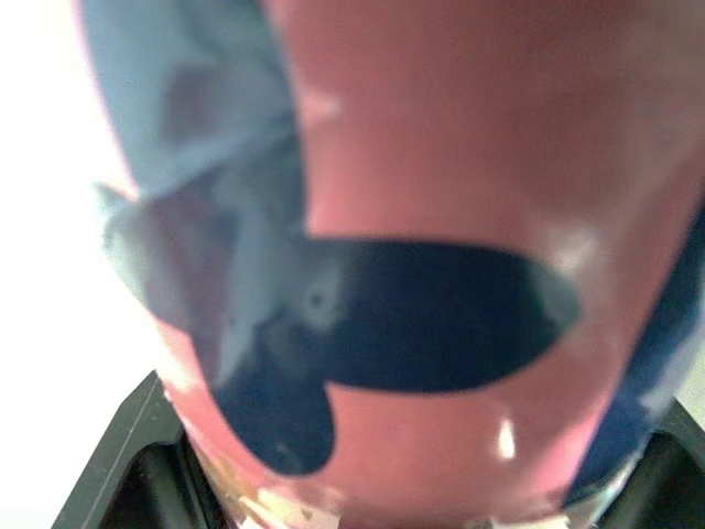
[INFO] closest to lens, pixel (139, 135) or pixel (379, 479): pixel (379, 479)
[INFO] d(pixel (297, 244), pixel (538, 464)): 49mm
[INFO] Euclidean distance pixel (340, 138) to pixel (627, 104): 54mm
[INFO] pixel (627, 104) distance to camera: 77mm
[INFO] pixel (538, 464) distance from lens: 64mm
